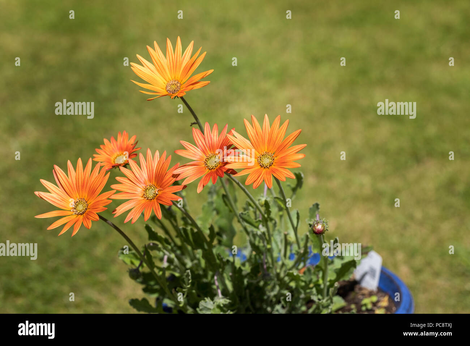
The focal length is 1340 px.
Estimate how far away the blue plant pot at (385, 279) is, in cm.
159.9
